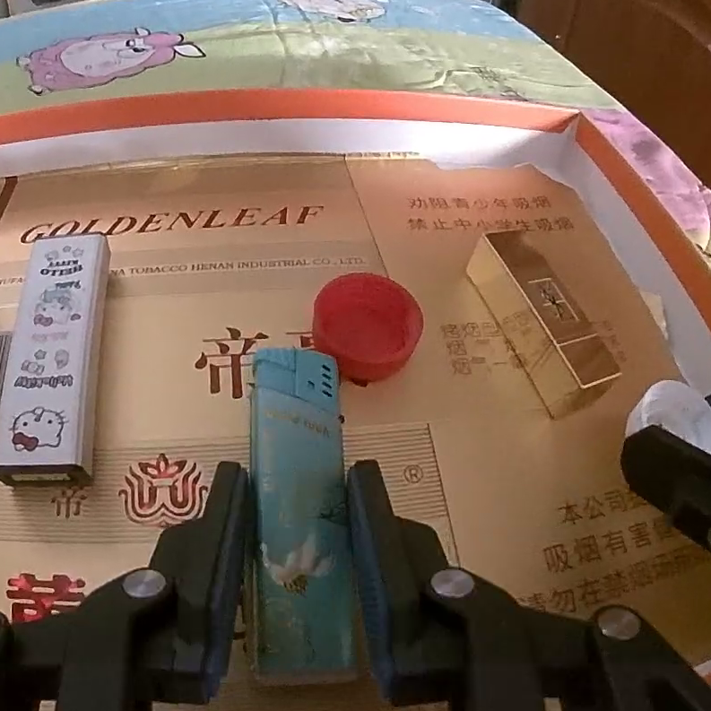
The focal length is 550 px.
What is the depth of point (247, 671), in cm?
10.4
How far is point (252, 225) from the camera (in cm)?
19.5
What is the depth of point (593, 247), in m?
0.198
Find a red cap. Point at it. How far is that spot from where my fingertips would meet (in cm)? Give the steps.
Where the fingertips would meet: pixel (299, 479), depth ≈ 13.1 cm
Red cap: pixel (363, 314), depth ≈ 15.0 cm
Ahead = object depth - fingertip depth = 15.0 - 13.1 = 1.9 cm
Right of the fingertips ≈ 1.7 cm
Down from the fingertips ≈ -4.1 cm
Distance = √(ahead² + right² + down²) = √(1.9² + 1.7² + (-4.1)²) = 4.8 cm
